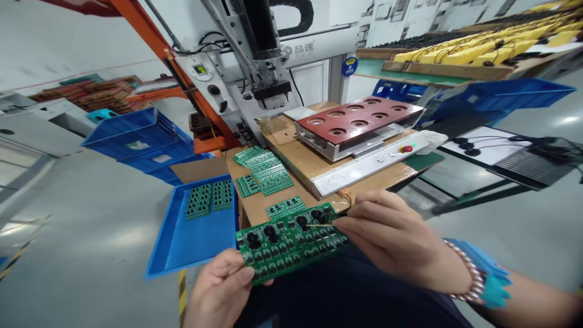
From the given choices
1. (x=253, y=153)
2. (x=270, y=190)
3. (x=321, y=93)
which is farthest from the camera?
(x=321, y=93)

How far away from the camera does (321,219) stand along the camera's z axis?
0.185 m

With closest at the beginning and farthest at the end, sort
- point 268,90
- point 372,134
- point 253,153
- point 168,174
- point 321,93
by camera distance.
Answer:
point 268,90 → point 372,134 → point 253,153 → point 321,93 → point 168,174

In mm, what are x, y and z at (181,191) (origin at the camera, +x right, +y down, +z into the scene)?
(-720, 219, 905)

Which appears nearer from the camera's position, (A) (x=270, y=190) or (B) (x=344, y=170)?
(B) (x=344, y=170)

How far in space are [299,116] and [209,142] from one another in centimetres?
68.9

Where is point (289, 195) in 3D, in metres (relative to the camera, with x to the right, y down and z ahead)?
(-0.018, 0.150, 0.532)

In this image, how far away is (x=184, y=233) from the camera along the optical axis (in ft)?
2.473

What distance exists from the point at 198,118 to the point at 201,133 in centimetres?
20.5

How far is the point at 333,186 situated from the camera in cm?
41.8

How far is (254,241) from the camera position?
0.560 feet

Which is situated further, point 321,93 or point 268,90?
point 321,93

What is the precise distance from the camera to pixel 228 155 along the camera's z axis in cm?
75.4

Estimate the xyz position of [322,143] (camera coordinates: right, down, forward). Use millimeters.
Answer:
(88, -90, 442)

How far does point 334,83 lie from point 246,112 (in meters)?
0.477

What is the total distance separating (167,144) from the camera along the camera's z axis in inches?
36.78

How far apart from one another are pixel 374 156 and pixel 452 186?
1178mm

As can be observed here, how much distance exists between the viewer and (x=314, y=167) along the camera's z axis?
1.474 ft

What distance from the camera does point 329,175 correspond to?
422mm

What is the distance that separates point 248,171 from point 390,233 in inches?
25.09

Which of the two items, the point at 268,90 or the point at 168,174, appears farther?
the point at 168,174

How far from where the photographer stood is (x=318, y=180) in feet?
1.362

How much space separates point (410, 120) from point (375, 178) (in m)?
0.287
